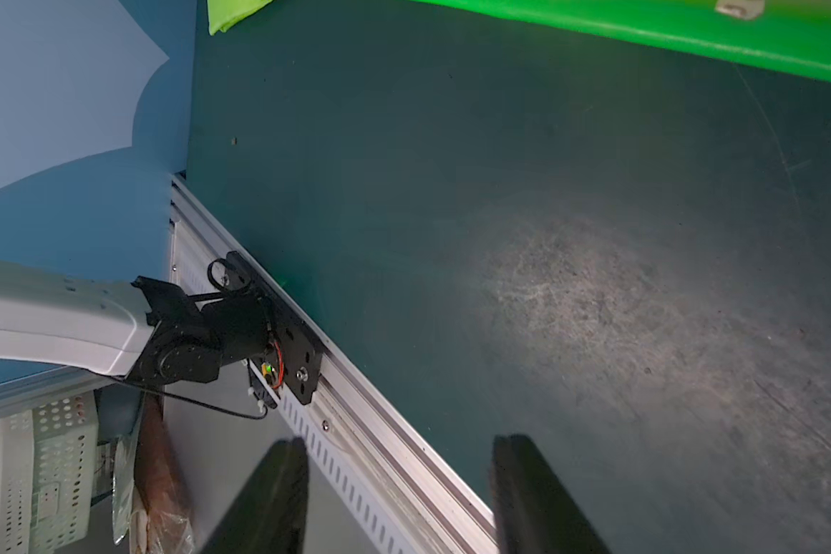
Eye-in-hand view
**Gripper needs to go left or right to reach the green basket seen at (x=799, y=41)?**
right

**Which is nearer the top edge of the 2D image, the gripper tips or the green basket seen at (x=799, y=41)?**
the green basket seen at (x=799, y=41)

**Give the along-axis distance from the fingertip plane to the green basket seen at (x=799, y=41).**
roughly 66 millimetres

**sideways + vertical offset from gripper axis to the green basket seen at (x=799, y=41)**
105 millimetres to the right and 69 millimetres up

